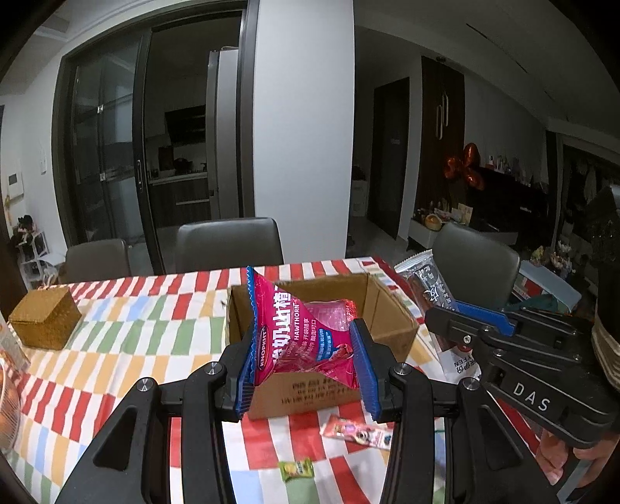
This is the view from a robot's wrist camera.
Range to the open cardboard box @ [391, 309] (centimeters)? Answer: about 33.4 centimeters
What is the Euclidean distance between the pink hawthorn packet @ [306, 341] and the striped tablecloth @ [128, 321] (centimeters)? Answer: about 56.6 centimeters
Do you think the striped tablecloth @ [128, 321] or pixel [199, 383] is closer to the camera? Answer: pixel [199, 383]
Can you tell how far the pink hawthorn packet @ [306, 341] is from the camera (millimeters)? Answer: about 105 millimeters
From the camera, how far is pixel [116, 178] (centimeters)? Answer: about 116.6 centimeters
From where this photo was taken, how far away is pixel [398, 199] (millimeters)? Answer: about 2741 millimeters
